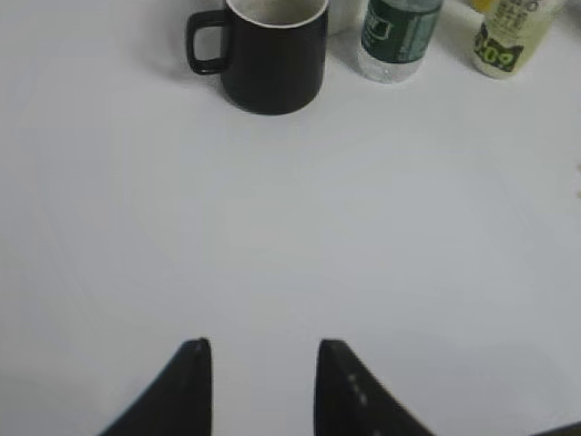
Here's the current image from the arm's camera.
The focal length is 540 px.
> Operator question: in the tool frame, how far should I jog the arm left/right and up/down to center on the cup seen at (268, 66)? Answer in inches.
0.4 right, 1.8 up
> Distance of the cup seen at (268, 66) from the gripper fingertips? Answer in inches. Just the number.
13.3
